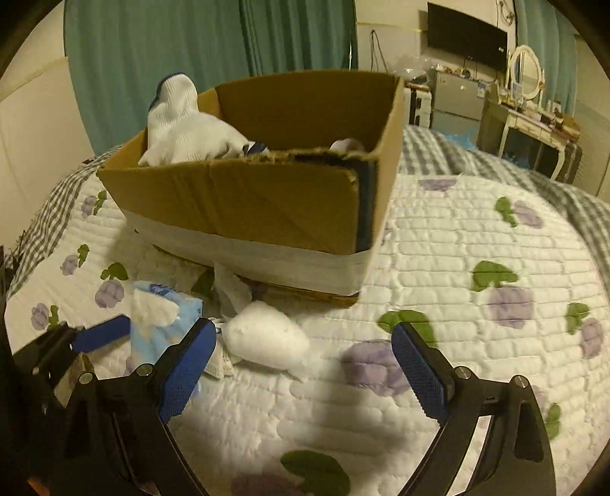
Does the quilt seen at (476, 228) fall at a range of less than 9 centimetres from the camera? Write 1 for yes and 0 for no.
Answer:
0
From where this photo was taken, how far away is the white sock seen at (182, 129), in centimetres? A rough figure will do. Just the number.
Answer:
14
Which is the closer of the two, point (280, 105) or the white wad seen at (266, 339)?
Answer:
white wad seen at (266, 339)
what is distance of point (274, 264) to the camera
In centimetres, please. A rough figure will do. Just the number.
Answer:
13
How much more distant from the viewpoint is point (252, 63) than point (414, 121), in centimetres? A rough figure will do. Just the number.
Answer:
21
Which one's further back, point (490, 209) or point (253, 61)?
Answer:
point (253, 61)
